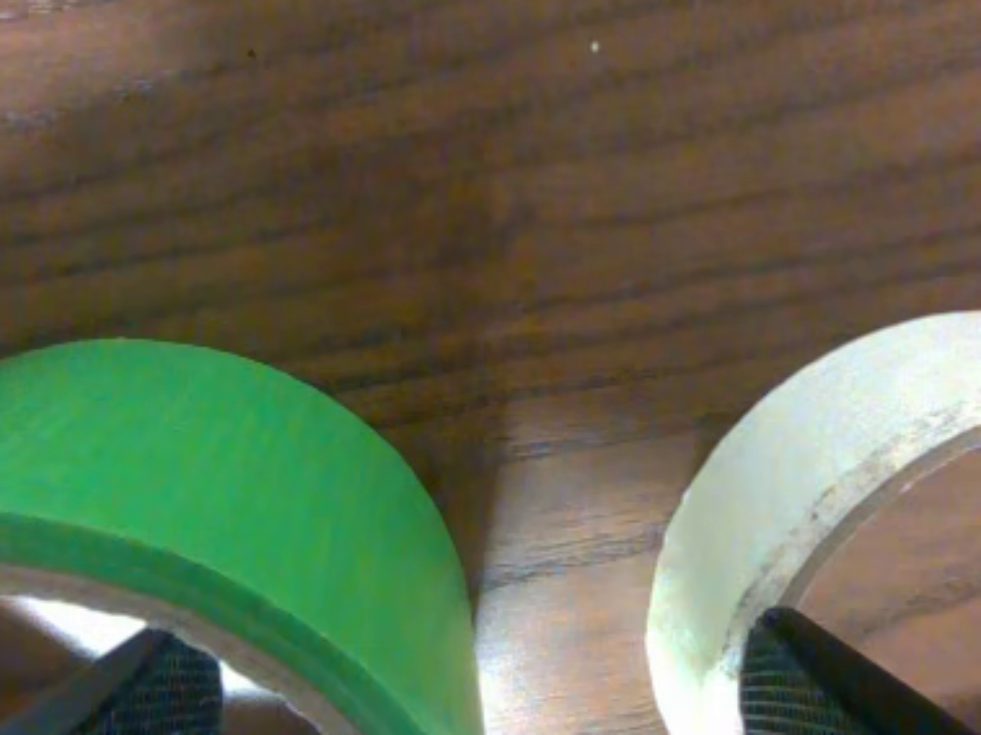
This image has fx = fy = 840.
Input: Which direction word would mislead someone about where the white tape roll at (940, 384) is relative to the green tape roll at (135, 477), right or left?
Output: left
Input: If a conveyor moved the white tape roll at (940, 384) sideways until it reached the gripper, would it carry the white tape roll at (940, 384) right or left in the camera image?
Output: left
